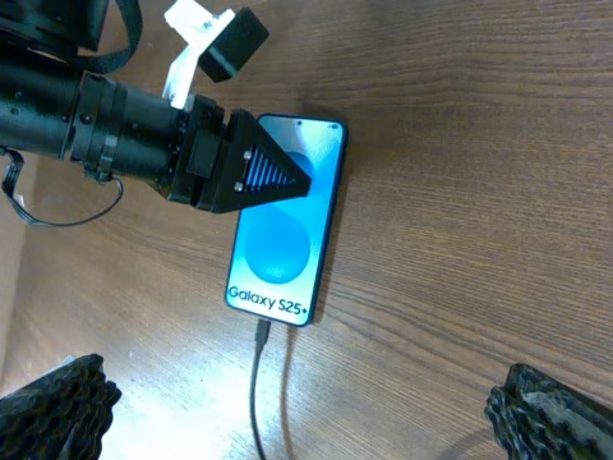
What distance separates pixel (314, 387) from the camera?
31.2 cm.
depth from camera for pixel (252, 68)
40.2 cm.
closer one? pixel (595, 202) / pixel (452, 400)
Pixel (595, 202).
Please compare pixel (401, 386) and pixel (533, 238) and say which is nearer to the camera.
Pixel (533, 238).
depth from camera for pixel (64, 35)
21.4 cm.
